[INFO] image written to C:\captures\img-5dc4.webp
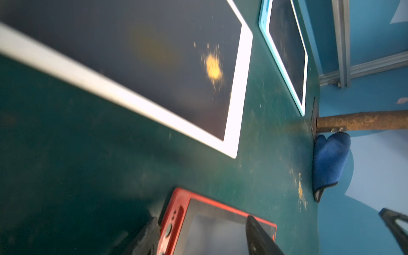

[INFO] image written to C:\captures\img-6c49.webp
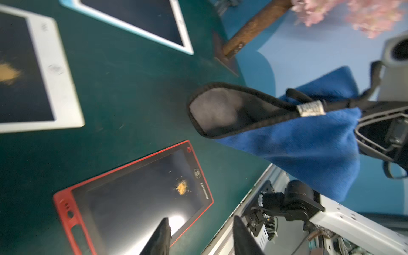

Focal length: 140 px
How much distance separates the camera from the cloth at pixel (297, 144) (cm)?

16.5

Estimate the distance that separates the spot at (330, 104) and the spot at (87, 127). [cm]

29.6

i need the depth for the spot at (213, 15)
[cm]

57.5

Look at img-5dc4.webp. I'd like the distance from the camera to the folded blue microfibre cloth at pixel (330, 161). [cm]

44.5

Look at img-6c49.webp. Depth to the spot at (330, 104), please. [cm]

14.4

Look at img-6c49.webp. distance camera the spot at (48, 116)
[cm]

17.4

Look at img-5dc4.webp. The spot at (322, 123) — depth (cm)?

49.6

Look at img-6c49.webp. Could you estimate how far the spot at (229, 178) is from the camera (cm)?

37.4

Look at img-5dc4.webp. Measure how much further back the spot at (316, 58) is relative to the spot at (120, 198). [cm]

46.0

